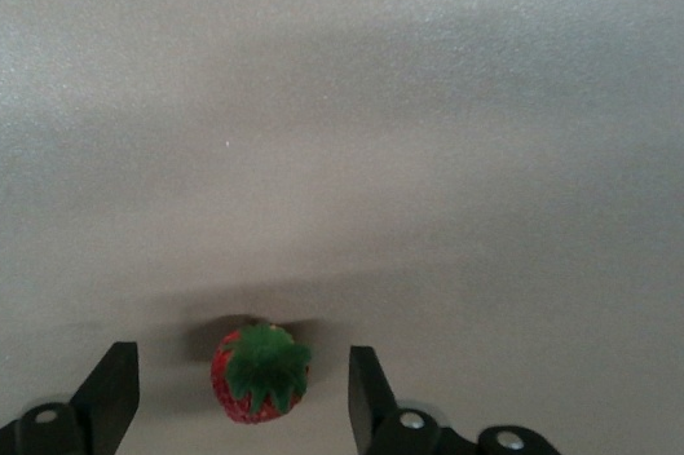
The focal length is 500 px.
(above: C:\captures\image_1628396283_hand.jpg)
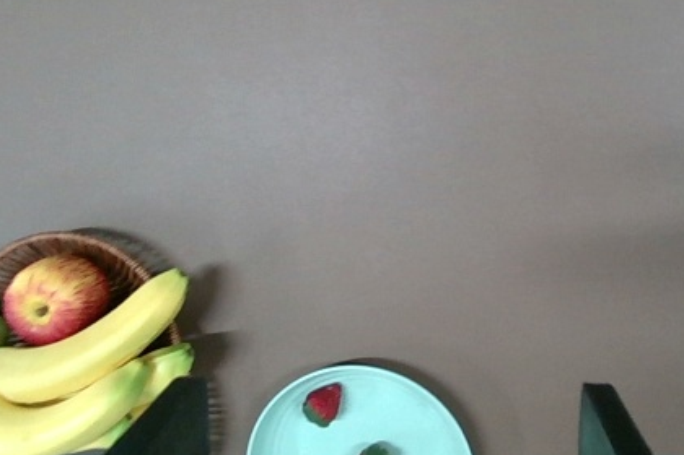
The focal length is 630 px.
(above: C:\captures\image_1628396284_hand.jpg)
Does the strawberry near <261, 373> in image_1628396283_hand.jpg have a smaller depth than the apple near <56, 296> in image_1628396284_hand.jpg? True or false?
true
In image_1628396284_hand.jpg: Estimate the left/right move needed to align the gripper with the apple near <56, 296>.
left: 293 millimetres
